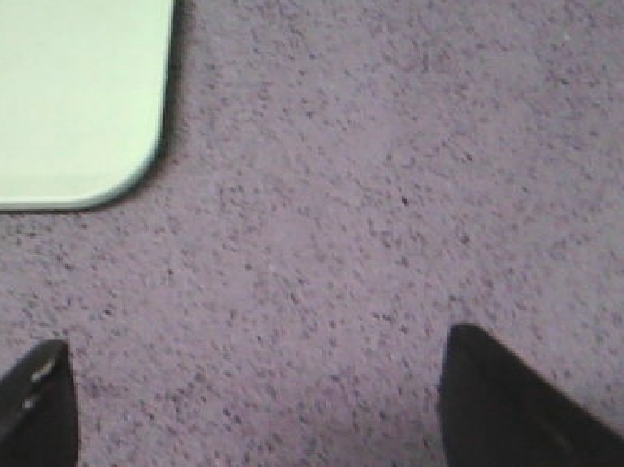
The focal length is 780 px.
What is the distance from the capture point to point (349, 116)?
32.9cm

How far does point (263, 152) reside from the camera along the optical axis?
12.64 inches

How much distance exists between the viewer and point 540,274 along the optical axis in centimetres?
29.6

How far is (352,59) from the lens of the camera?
34.3 cm

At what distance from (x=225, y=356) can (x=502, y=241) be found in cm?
11.3

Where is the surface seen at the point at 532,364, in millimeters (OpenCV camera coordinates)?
(76, 45, 281)

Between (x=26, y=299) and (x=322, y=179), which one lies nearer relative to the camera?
(x=26, y=299)

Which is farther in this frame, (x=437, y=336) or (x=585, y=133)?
(x=585, y=133)

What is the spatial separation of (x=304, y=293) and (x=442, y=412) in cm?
17.6

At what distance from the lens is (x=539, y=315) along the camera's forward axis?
28.9 centimetres

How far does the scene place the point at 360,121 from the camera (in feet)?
1.075

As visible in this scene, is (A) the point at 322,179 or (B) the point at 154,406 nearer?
(B) the point at 154,406

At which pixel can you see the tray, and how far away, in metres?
[70,7], 0.357 metres

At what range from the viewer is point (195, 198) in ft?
1.022

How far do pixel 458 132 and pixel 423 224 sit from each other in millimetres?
46

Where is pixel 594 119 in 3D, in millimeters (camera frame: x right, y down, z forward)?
(115, -47, 326)

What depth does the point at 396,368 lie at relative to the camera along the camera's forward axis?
11.05 inches

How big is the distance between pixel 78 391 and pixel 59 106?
12.6cm
